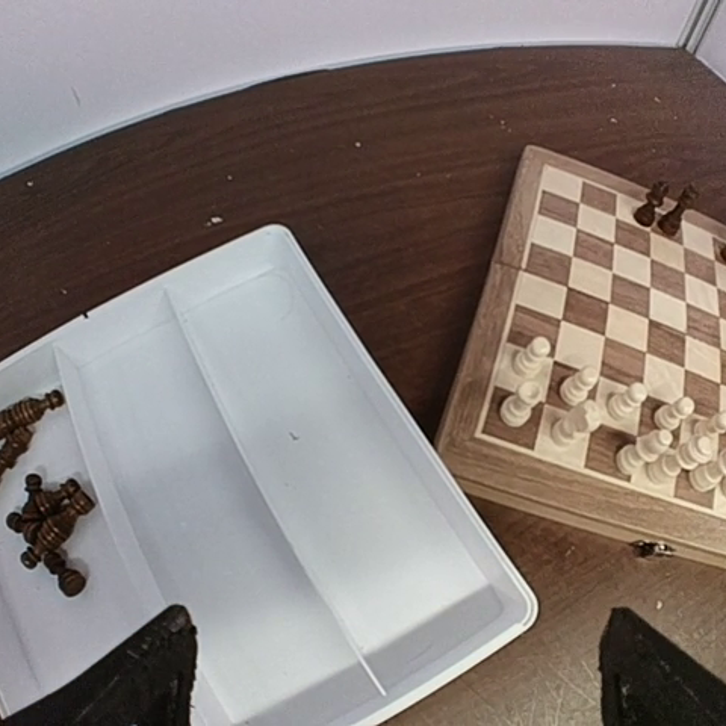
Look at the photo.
Operator: What movement along the gripper's own three axes takes its tips to the square wooden chessboard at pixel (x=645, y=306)? (Unit: cm) Answer in a sentence.
Robot: The move that takes the tool tip to the square wooden chessboard, in its own frame, is 16.7 centimeters to the right, 0.0 centimeters up and 24.9 centimeters forward.
Operator: Give me the side offset to the white tray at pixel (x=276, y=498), measured from the fingertips. (Unit: cm) Answer in a sentence.
Robot: The lateral move that lines the hand up with the white tray is 6.8 centimeters to the left.
Operator: Forward gap along the approach axis between gripper tips and the white tray? (Unit: cm) Answer in a sentence.
Robot: Along where the gripper points, the separation between its tips and the white tray is 15.3 centimeters.
